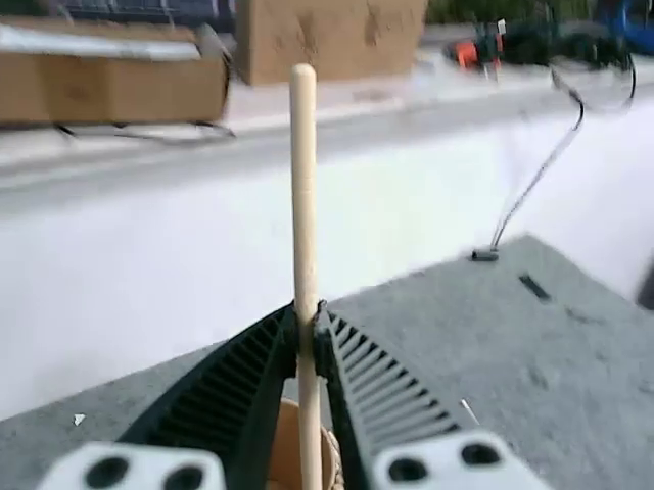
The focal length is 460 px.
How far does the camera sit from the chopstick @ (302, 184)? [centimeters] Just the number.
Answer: 12.2
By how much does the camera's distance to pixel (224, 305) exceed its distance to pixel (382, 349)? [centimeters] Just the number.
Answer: 38.1
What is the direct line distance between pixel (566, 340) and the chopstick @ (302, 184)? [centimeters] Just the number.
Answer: 51.2
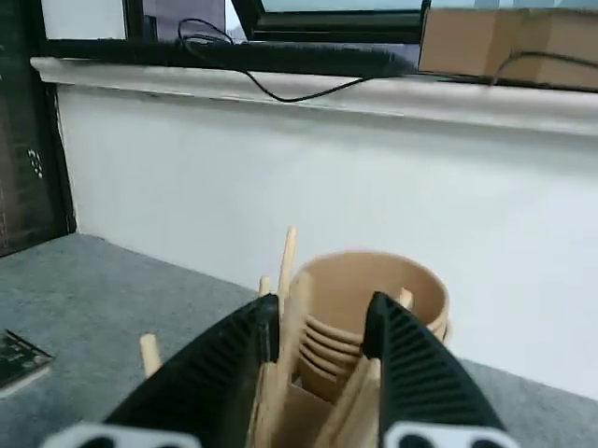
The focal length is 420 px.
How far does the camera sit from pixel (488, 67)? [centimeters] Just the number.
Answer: 33.8
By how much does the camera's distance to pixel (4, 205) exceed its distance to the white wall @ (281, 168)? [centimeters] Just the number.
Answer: 12.6
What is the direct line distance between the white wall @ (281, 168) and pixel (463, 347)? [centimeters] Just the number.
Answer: 26.9
